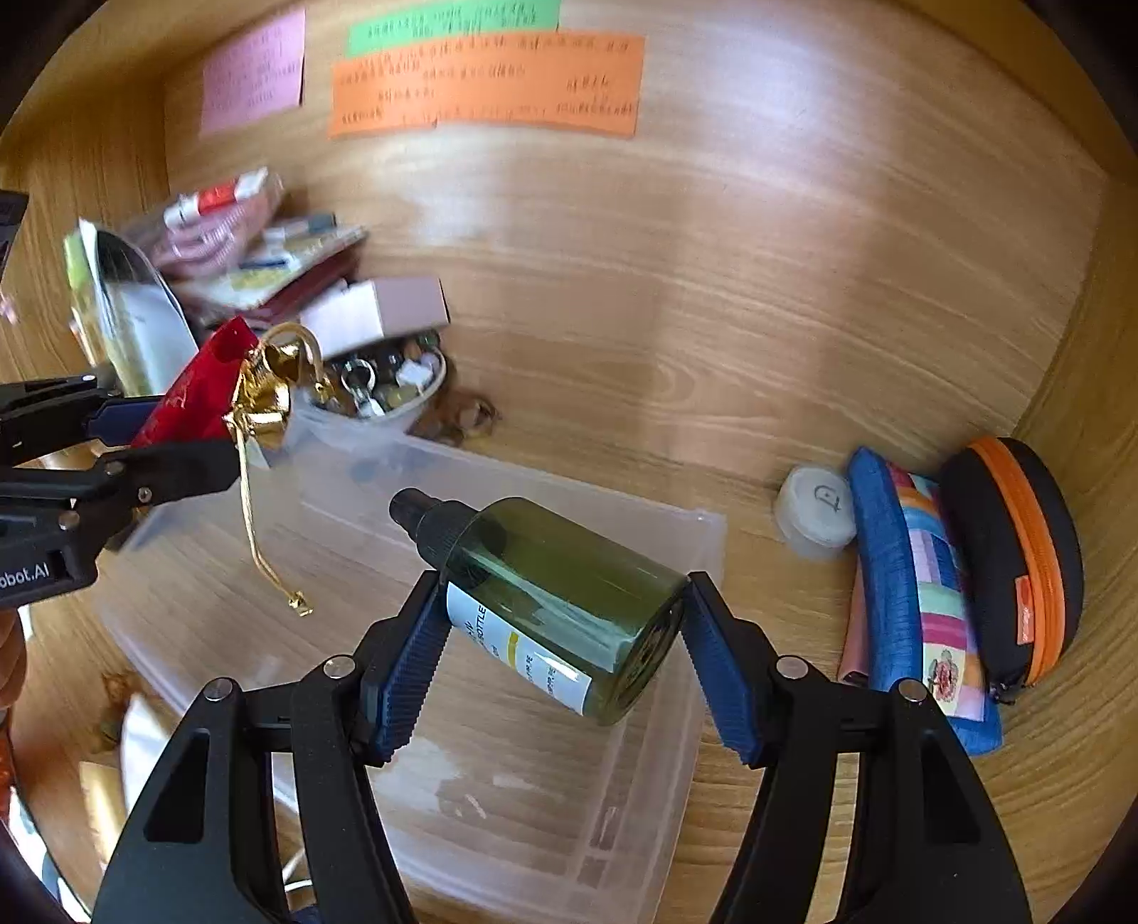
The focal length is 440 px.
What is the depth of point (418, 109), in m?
0.19
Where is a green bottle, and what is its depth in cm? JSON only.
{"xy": [559, 601], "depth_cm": 9.3}
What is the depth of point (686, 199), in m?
0.20
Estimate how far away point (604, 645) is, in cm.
8.6
